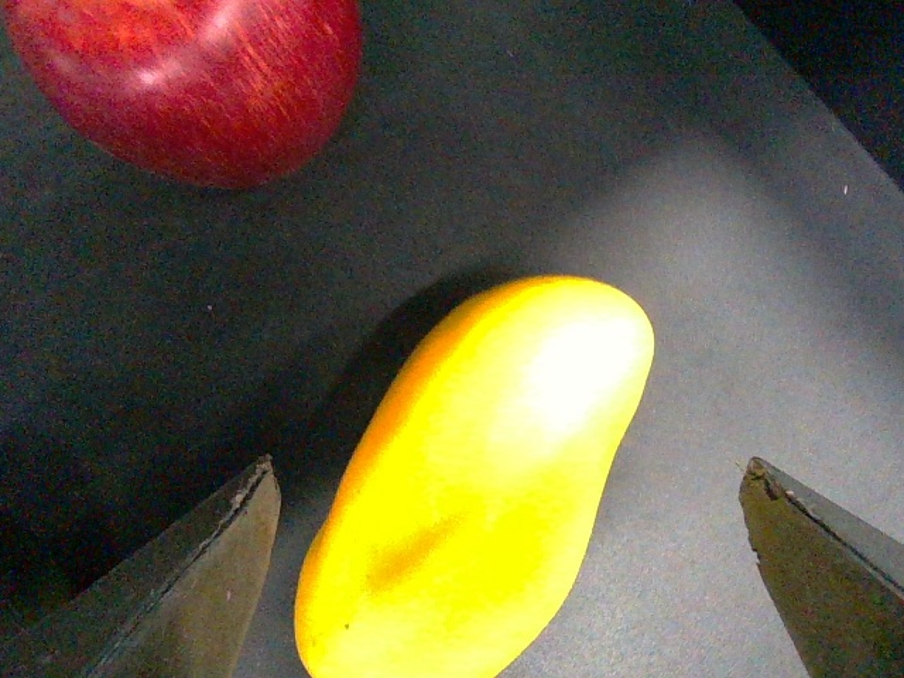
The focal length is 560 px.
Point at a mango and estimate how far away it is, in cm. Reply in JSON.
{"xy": [447, 551], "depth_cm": 11.7}
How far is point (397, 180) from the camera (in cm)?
17.9
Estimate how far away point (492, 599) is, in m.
0.118
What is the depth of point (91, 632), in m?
0.061
